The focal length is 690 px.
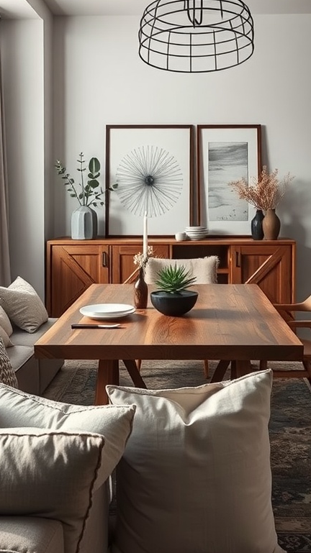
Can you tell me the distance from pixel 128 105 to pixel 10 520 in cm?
529

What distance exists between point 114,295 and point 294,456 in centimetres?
135

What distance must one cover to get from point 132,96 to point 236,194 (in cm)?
131

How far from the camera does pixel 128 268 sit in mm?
5939

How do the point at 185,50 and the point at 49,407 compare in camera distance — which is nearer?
the point at 49,407

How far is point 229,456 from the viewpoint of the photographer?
2.09m

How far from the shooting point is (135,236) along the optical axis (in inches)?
252

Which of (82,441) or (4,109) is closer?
(82,441)

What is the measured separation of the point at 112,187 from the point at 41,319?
220 centimetres

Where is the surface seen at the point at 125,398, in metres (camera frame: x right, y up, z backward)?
(-0.09, -0.38, -2.14)

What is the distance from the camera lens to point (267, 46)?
6.23 metres

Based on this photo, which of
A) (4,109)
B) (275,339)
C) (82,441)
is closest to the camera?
(82,441)

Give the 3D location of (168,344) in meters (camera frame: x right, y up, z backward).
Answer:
(0.05, -0.26, -2.64)

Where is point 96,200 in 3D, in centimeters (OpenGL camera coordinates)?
(-55, 71, -642)

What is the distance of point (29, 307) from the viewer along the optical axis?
14.3 ft

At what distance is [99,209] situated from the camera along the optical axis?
6432 mm

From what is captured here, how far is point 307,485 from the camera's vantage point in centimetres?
290

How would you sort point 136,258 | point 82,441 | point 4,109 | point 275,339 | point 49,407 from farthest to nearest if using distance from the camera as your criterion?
point 4,109
point 136,258
point 275,339
point 49,407
point 82,441

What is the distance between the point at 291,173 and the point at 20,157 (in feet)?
8.06

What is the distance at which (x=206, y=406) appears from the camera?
218 cm

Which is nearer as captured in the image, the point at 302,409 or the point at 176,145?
the point at 302,409

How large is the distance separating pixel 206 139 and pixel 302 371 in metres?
3.16

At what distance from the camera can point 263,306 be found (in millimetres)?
3568
